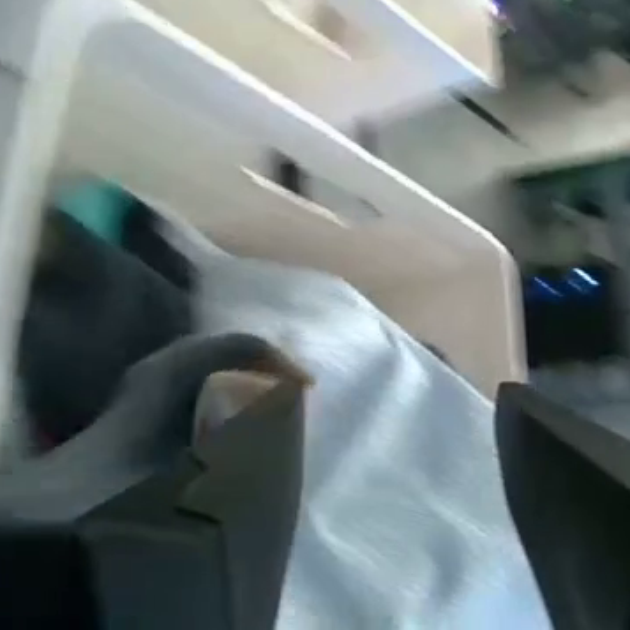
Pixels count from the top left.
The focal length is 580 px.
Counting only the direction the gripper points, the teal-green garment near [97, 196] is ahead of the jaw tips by 17.4 cm.
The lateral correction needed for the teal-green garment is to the left.
